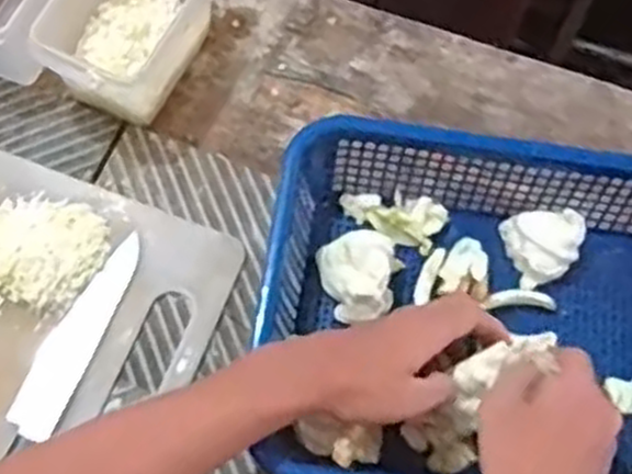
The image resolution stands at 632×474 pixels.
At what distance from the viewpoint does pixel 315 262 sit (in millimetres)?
642

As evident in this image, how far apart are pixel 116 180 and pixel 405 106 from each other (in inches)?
10.15

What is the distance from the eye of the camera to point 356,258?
60.9 centimetres

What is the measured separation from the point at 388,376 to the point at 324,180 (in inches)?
7.17

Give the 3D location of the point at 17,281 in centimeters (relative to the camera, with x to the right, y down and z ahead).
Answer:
(-23.3, 3.4, 62.1)

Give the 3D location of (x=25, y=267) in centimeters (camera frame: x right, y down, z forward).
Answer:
(-22.6, 2.3, 62.3)

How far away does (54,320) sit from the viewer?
627 millimetres

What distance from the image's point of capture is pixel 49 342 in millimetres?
621

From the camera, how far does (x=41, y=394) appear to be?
60.6 cm

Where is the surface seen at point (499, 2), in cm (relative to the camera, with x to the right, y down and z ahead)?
(32.5, -42.5, 152.0)

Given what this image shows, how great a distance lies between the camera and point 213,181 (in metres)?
0.685

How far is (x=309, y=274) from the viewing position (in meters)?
0.642

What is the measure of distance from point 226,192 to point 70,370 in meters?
0.189

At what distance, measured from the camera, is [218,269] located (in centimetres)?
65.1

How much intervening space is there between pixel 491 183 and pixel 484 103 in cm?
12.2

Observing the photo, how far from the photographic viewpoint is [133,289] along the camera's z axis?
0.639 metres
